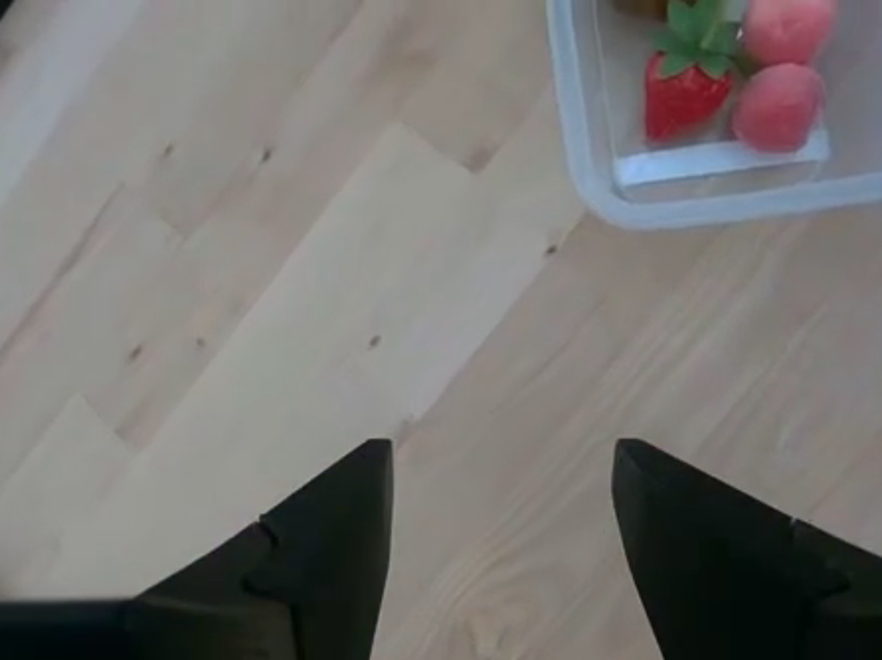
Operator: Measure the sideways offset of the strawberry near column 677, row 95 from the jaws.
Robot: Right: 7.3 centimetres.
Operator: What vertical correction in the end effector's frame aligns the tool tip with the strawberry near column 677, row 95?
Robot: Up: 6.7 centimetres.
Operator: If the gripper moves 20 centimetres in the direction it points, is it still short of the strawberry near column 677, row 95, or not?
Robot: Nope.
